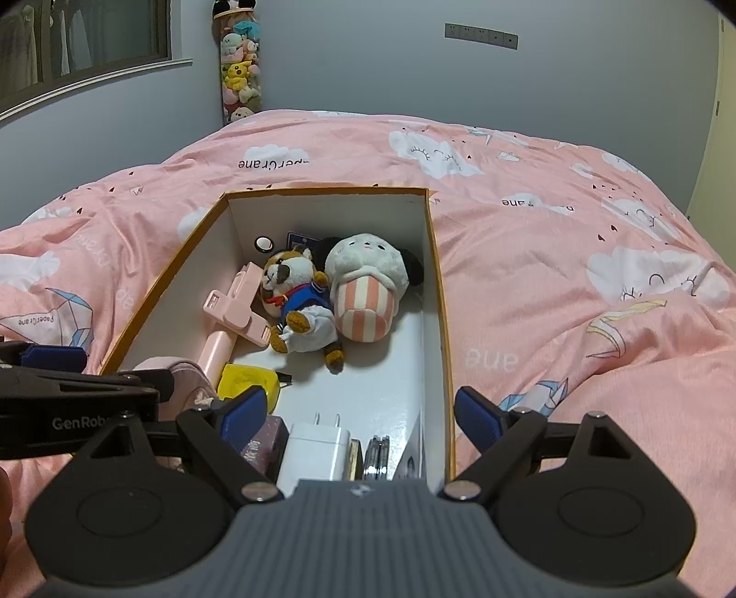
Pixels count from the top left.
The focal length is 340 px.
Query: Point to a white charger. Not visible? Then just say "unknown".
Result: (318, 451)
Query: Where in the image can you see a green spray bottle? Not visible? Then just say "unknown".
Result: unknown
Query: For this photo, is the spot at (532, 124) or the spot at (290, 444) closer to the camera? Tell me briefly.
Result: Closer: the spot at (290, 444)
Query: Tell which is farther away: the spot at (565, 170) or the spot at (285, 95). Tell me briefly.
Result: The spot at (285, 95), it's more distant.
